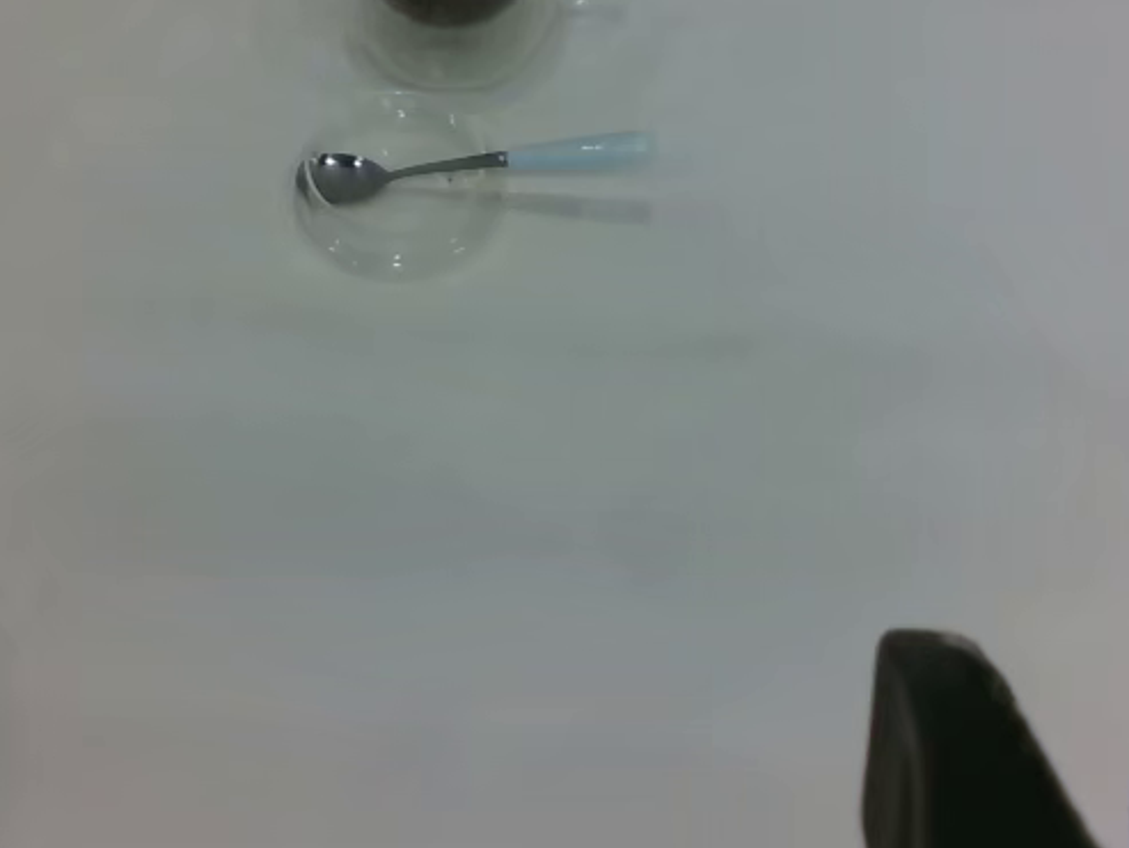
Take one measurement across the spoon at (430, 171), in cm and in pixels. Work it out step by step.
Actual size ≈ 15.0 cm
Endpoints: (296, 181), (648, 157)
Size in the image = √((648 − 296)² + (181 − 157)²) = 353 px
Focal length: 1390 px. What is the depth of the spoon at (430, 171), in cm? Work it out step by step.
Depth = focal length × actual size / size in the image = 1390 × 15.0 / 353 = 59.1 cm
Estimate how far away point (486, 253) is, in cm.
56.9
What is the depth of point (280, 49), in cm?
62.2
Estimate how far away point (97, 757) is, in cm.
46.3
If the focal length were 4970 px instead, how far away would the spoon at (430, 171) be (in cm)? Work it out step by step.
Depth = focal length × actual size / size in the image = 4970 × 15.0 / 353 = 211.2 cm
